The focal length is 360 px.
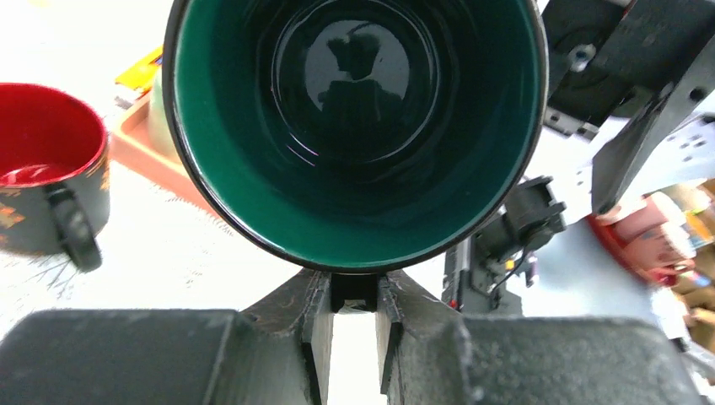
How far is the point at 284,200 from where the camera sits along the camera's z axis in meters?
0.121

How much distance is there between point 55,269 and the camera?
0.325 m

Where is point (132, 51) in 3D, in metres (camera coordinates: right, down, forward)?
(-0.323, -0.221, 0.511)

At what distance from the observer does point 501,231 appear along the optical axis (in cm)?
54.9

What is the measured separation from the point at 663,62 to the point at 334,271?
236 millimetres

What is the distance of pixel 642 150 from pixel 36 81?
0.585m

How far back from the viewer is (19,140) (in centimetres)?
31.8

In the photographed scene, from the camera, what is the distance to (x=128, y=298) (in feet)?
1.113

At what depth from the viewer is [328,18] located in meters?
0.133

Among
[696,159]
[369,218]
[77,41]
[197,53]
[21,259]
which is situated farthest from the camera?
[77,41]

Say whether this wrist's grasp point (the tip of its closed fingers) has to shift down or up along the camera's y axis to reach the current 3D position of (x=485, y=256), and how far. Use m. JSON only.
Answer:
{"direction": "down", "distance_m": 0.061}

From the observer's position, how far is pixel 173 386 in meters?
0.030

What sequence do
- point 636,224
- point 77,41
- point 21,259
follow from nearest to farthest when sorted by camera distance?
1. point 21,259
2. point 77,41
3. point 636,224

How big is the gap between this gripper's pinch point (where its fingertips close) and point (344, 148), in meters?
0.044

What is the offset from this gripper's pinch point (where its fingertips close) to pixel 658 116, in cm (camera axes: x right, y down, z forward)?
(16.3, -6.7, 4.3)

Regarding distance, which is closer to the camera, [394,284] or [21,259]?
[394,284]

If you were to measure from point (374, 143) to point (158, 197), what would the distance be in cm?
34.4

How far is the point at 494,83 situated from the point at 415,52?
0.042m

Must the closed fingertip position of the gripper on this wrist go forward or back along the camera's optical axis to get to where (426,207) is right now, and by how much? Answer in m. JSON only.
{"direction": "back", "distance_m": 0.028}

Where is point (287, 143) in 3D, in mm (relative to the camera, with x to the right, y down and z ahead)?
(-28, -25, 144)

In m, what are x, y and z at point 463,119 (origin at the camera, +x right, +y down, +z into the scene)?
(0.037, -0.031, 0.130)

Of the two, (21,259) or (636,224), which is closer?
(21,259)

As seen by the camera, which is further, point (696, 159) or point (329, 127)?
point (696, 159)

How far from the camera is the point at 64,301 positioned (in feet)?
1.033

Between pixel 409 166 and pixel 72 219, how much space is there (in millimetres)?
261

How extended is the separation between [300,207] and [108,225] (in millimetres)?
339

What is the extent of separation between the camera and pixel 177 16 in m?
0.082
